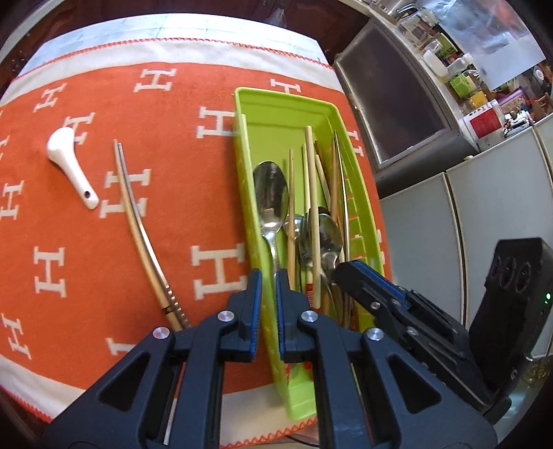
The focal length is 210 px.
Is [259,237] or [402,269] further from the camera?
[402,269]

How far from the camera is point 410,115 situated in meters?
0.500

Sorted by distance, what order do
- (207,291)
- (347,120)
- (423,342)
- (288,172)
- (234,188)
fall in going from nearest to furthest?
(423,342)
(207,291)
(234,188)
(288,172)
(347,120)

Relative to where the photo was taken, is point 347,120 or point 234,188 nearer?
point 234,188

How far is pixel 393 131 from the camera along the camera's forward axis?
1.883 ft

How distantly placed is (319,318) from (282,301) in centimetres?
1.9

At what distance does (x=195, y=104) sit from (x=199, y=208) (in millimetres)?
122

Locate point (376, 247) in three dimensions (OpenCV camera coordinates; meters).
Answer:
(0.099, 0.028, 0.182)

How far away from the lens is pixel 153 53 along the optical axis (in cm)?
19.6

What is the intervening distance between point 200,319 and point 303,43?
0.493m

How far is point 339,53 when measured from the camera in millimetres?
752

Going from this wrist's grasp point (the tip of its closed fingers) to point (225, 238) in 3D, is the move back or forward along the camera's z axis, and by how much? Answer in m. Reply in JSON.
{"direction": "forward", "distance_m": 0.051}

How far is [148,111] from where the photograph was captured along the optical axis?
0.180 m

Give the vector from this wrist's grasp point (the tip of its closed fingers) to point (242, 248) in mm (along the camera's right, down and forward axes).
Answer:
(-25, -8, 54)

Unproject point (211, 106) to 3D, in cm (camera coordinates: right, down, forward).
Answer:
(-6.6, -12.4, 20.8)

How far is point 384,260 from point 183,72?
0.350 m

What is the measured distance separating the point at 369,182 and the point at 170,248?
0.827 feet

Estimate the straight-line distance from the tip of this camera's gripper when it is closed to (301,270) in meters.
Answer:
0.062

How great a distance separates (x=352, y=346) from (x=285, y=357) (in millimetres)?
25

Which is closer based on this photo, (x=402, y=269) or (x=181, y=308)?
(x=181, y=308)

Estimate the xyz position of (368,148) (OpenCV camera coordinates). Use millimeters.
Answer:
(342, -243, 670)

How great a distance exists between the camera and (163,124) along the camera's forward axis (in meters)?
0.183

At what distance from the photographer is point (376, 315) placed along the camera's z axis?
0.112 meters

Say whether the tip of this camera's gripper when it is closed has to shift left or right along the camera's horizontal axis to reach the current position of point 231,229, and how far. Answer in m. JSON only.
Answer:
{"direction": "left", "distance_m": 0.035}

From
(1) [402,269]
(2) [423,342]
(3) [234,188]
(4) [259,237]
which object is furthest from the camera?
(1) [402,269]

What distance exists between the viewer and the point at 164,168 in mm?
175

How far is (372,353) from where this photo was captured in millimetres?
55
